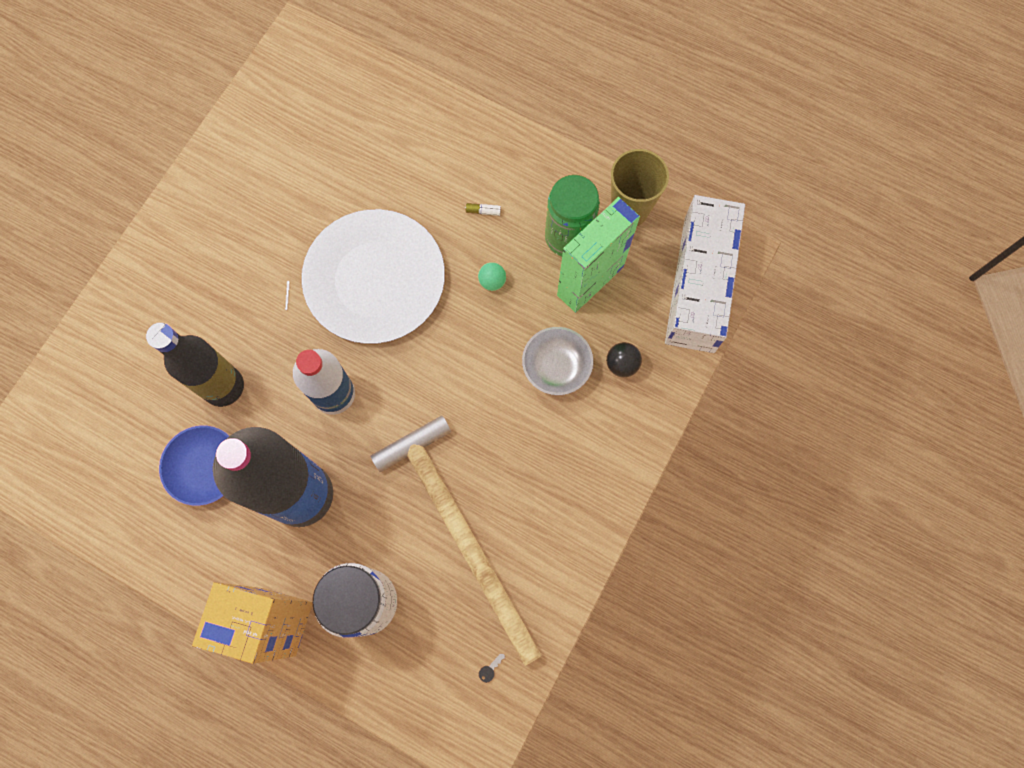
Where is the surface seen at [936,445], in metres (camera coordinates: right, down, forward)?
(0.904, 0.131, 1.921)

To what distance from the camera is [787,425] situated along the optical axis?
193.1cm

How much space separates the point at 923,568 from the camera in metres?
1.856

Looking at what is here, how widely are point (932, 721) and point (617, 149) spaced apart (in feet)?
4.531

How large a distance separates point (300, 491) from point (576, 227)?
49.1 cm

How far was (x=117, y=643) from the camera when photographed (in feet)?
5.961

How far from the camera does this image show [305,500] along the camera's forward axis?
1.082m

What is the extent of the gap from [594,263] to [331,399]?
38.0cm

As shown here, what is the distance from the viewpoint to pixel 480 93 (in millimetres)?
2132

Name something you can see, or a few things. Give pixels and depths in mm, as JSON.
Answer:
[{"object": "battery", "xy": [483, 209], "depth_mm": 1304}, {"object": "jar", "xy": [569, 210], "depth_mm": 1176}]

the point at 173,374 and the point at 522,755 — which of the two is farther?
the point at 522,755

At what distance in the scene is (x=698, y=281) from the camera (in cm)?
121.1

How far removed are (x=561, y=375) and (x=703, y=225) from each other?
0.282 m

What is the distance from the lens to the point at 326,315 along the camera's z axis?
1261 millimetres

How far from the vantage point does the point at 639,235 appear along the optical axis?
1.309 metres

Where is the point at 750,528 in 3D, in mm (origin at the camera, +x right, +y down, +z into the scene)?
(496, 300, 1876)

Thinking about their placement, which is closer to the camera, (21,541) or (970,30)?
(21,541)

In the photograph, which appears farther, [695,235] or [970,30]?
[970,30]
